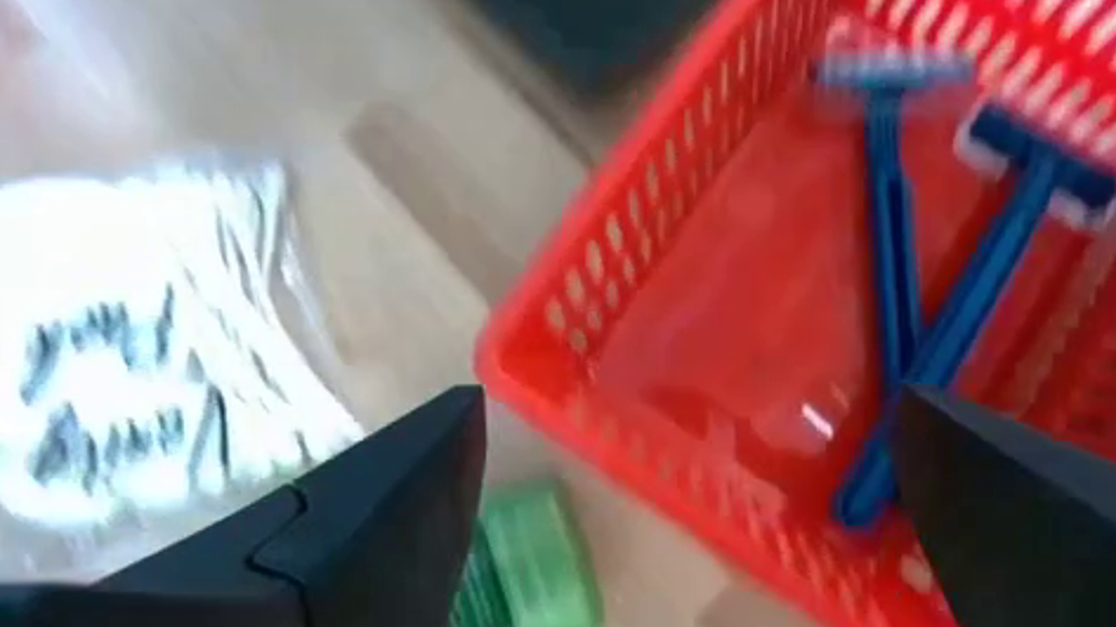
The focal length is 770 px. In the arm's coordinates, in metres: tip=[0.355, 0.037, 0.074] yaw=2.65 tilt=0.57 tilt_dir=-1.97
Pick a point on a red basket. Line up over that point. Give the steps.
Red basket: pixel (661, 229)
Where the gripper would land: (698, 442)
Offset right in the picture ≈ -0.008 m
Offset up in the picture ≈ 0.050 m
Picture right, in the arm's axes = (cos(yaw), sin(yaw)) = (cos(2.65), sin(2.65)) = (-0.882, 0.472)
Picture up, in the arm's axes = (-sin(yaw), cos(yaw)) = (-0.472, -0.882)
Move = offset right × picture right + offset up × picture up = -0.008 × (-0.882, 0.472) + 0.050 × (-0.472, -0.882) = (-0.017, -0.048) m
New position = tip + move = (0.355, 0.037) + (-0.017, -0.048) = (0.338, -0.011) m
Distance to move = √((-0.017)² + (-0.048)²) = 0.051 m
Already lined up (within 0.02 m)? 0.051 ≥ 0.02, so no
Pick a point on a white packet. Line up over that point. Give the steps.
White packet: pixel (97, 373)
Where the gripper would land: (698, 442)
Offset right in the picture ≈ -0.134 m
Offset up in the picture ≈ 0.015 m
Picture right, in the arm's axes = (cos(yaw), sin(yaw)) = (cos(2.65), sin(2.65)) = (-0.882, 0.472)
Picture up, in the arm's axes = (-sin(yaw), cos(yaw)) = (-0.472, -0.882)
Move = offset right × picture right + offset up × picture up = -0.134 × (-0.882, 0.472) + 0.015 × (-0.472, -0.882) = (0.111, -0.076) m
New position = tip + move = (0.355, 0.037) + (0.111, -0.076) = (0.466, -0.039) m
Distance to move = √(0.111² + (-0.076)²) = 0.135 m
Already lined up (within 0.02 m)? 0.135 ≥ 0.02, so no
